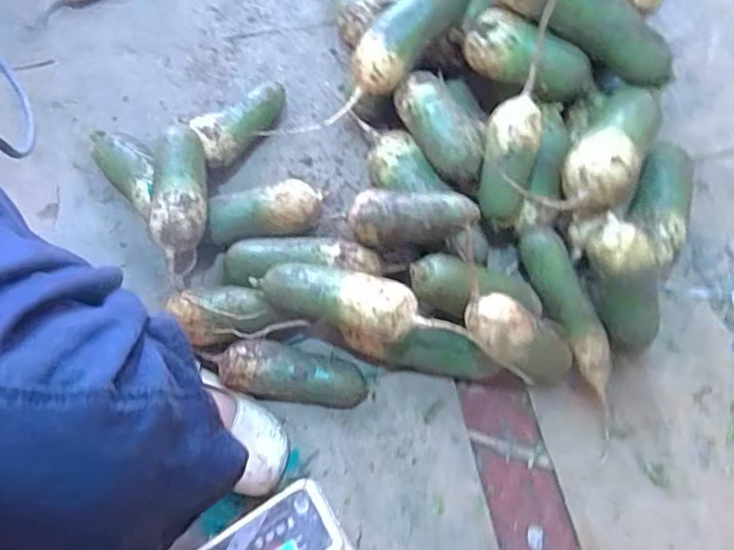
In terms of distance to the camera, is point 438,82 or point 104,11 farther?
point 104,11

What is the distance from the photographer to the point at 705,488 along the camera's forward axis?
2.065ft

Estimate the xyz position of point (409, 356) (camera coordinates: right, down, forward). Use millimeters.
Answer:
(48, 92, 644)

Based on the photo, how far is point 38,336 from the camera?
0.27 meters

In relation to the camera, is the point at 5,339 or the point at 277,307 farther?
the point at 277,307

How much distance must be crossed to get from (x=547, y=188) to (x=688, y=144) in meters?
0.26

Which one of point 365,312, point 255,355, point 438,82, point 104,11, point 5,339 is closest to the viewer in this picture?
point 5,339

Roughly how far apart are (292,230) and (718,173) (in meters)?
0.56

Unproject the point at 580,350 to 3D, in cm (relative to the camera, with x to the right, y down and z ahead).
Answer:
(24.3, 8.6, 65.3)

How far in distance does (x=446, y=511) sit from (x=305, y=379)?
0.21 metres

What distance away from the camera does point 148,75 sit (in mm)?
796

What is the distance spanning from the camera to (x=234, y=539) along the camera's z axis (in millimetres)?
589

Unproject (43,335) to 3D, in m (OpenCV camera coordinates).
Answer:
(-0.155, 0.029, 0.273)

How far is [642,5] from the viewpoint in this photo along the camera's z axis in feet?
2.27

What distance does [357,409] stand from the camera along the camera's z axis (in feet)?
2.20

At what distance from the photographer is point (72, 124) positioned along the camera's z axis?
0.77 m

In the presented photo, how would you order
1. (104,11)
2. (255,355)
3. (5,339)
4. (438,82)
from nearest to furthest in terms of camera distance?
1. (5,339)
2. (255,355)
3. (438,82)
4. (104,11)

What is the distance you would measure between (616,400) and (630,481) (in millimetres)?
90

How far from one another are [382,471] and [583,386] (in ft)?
0.82

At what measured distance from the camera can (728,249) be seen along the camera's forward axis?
724mm

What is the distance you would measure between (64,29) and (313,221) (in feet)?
1.56

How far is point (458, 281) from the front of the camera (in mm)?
593
